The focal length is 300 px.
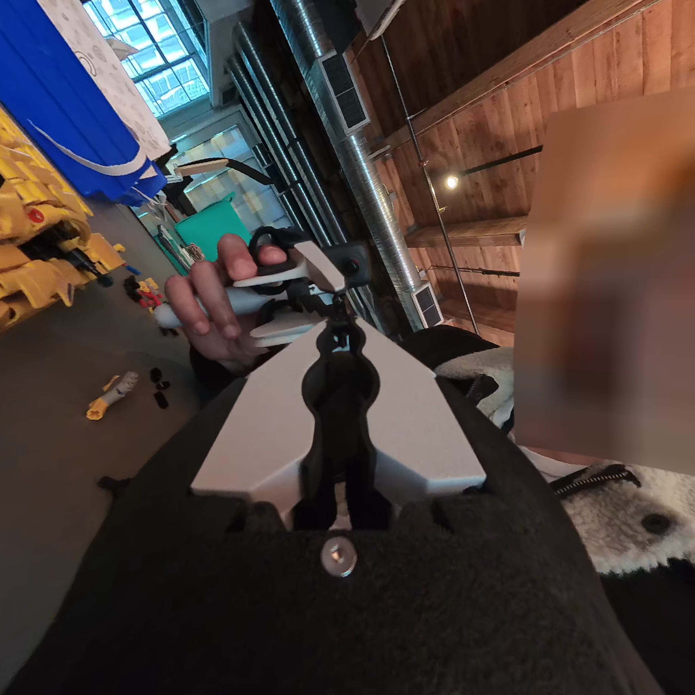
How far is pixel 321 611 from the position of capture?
44mm

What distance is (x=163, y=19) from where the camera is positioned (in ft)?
15.431

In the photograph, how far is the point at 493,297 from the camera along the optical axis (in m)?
4.055

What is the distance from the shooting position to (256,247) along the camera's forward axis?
0.704 ft

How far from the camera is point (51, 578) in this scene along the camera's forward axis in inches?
4.09

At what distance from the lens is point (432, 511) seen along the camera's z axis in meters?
0.060

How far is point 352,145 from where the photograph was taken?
11.027 ft

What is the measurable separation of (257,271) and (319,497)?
198mm

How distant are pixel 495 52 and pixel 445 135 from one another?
844 millimetres

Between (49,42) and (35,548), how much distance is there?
0.532 meters

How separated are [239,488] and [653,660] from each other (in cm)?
26.4

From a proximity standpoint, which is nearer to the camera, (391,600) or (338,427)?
(391,600)

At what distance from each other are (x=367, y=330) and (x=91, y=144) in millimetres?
496

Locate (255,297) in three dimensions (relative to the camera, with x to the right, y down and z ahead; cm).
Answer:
(-7.3, -4.0, 23.7)

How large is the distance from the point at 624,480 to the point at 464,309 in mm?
4482

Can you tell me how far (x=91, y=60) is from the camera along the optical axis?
440 mm

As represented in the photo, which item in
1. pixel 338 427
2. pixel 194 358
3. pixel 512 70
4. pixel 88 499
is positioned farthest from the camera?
pixel 512 70

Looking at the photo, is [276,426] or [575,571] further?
[276,426]

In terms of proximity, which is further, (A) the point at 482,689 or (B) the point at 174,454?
(B) the point at 174,454

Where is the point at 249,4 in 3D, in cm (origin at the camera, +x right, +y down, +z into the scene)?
(-137.3, -477.5, 417.0)

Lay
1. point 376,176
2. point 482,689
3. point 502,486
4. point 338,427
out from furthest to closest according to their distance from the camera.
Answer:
1. point 376,176
2. point 338,427
3. point 502,486
4. point 482,689

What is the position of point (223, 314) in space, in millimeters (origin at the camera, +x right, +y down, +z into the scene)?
(-92, -25, 221)

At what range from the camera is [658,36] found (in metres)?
1.683
